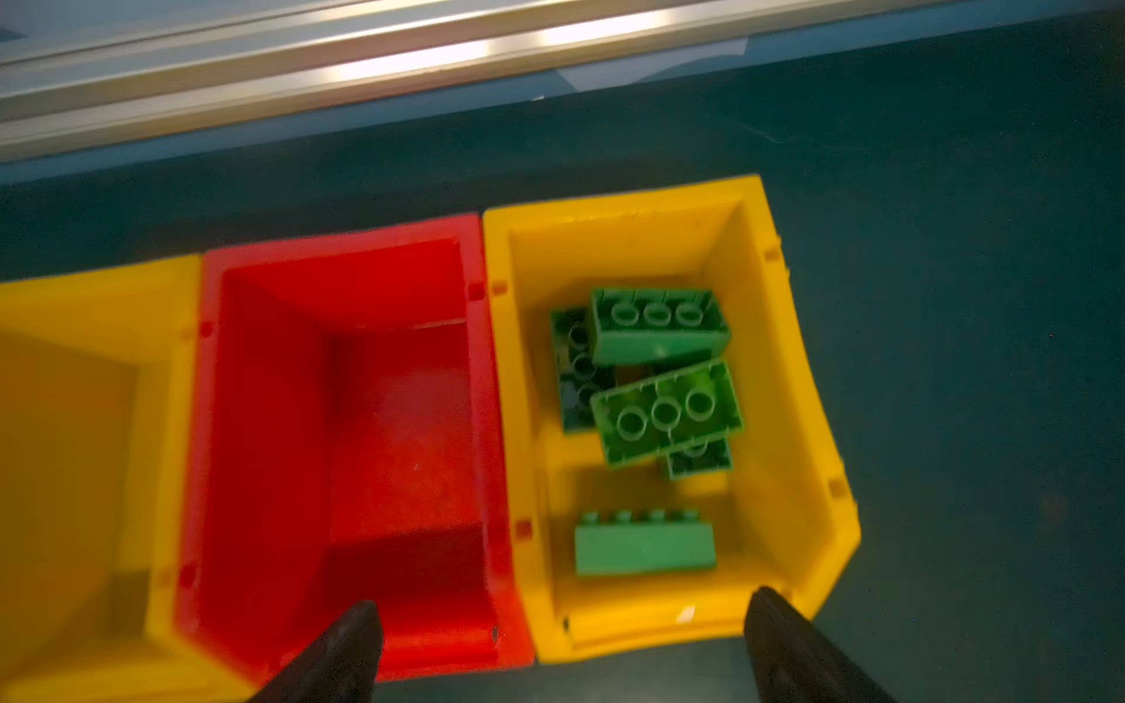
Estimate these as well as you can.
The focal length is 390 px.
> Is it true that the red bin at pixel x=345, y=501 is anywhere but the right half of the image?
yes
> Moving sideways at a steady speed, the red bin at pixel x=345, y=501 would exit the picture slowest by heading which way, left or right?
right
